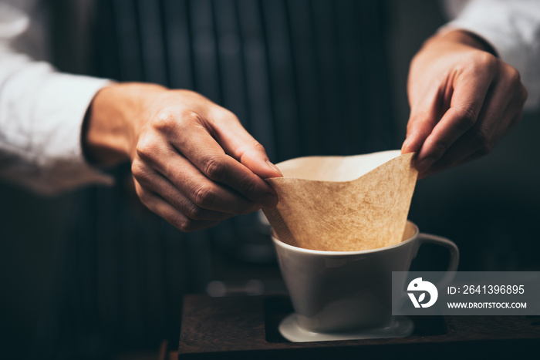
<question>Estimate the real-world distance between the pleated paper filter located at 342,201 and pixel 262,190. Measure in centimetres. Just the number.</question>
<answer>6.4</answer>
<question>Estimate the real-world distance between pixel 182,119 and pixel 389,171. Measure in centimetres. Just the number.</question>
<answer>17.6</answer>
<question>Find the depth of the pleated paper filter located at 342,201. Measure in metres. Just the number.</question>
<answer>0.463</answer>
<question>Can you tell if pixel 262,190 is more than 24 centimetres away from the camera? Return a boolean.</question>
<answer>true</answer>
